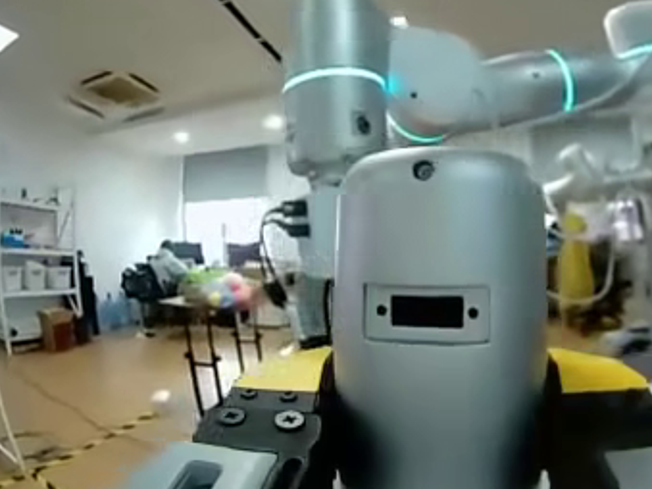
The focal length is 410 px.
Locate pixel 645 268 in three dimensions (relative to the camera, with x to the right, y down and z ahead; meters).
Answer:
(1.580, 0.188, 1.605)

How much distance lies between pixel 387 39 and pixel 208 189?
5498 mm

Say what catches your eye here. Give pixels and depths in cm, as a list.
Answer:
- grey cylindrical plastic inspection probe (439, 339): 7.5 cm

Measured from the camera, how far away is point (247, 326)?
161.14 inches

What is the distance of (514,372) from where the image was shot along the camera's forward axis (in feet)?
0.239

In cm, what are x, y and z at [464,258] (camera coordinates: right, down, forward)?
(2.6, 0.3, 7.4)

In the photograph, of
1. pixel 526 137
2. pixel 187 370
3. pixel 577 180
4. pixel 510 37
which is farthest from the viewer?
pixel 526 137

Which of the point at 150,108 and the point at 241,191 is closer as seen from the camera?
the point at 150,108

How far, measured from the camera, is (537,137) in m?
3.933

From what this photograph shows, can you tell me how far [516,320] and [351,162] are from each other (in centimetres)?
27.4

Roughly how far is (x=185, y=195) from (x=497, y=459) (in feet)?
19.732

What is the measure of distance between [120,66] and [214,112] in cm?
131.2

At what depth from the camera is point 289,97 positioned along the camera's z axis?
354mm

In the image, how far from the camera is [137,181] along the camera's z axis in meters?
5.140

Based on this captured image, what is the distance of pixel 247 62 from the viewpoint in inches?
132.02

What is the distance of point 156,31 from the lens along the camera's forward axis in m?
2.710

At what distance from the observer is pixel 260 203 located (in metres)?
5.336

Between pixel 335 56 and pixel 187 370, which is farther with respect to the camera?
pixel 187 370
